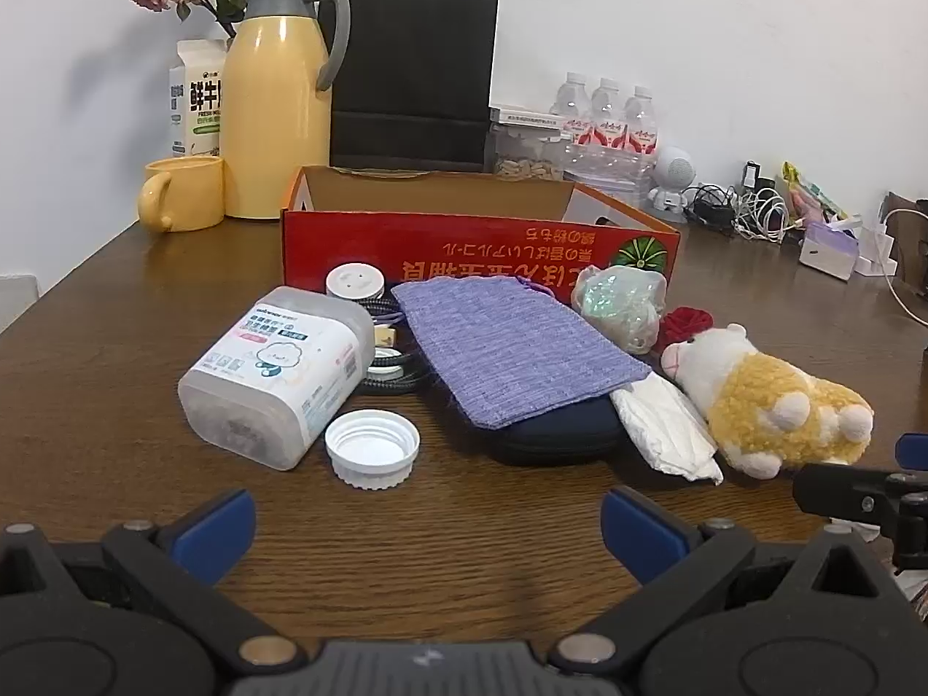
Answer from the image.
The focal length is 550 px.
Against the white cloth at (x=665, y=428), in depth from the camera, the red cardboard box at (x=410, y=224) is farther.
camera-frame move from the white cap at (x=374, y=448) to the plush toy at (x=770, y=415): 190 mm right, 11 mm up and 8 mm back
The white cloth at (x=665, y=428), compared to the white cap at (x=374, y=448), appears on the right side in the image.
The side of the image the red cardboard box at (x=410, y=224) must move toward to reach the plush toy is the right.
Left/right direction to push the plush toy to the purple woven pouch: left.
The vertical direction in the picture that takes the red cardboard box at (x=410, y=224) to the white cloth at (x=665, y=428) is down.
